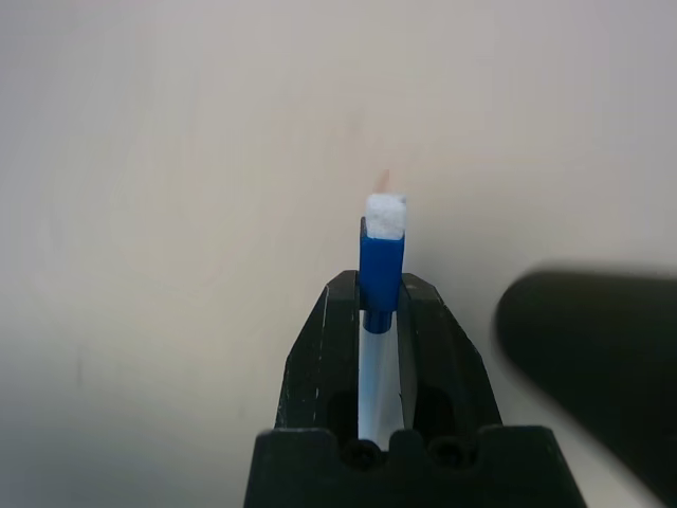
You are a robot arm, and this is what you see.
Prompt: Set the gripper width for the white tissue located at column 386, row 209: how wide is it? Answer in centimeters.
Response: 1.1 cm

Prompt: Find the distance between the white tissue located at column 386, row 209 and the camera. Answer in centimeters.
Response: 11.4 cm

